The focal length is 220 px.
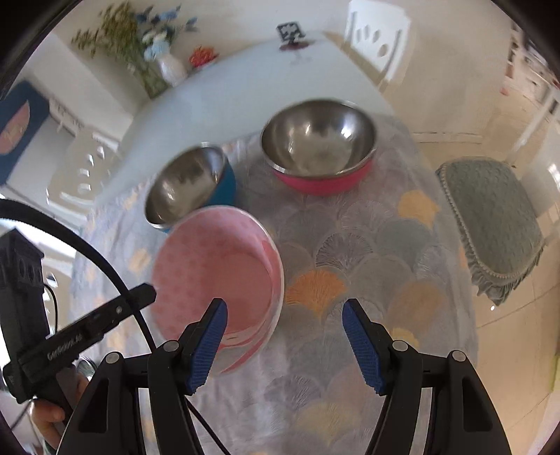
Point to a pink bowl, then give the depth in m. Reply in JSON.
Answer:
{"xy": [209, 273], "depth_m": 0.229}

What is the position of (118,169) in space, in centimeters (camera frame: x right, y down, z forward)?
(-45.7, -22.2, 44.8)

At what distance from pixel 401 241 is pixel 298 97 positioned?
307 mm

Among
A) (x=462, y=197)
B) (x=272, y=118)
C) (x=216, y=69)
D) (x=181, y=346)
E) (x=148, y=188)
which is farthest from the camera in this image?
(x=216, y=69)

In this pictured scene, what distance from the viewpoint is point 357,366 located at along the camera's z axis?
0.166m

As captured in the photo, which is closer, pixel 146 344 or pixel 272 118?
pixel 272 118

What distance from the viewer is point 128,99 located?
1.812ft

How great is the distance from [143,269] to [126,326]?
97mm

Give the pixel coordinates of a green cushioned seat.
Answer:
(490, 228)

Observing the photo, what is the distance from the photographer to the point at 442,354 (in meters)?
0.142

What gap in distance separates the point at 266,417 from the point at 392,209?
0.251 metres

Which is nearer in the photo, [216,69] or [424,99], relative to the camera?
[216,69]

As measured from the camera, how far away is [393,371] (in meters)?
0.061

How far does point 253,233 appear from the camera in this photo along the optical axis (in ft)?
0.601

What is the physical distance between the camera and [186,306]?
203 mm

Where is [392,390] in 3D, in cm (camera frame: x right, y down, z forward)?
(3.6, 4.6, 5.2)

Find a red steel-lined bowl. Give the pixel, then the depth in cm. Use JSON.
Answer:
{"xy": [322, 182], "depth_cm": 18.1}

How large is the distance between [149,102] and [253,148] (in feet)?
2.480

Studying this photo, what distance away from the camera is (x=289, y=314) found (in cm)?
20.0

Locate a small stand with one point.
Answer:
[292, 33]

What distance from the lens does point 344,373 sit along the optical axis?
0.167m

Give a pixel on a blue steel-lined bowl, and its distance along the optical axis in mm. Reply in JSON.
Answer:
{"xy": [229, 178], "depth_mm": 218}
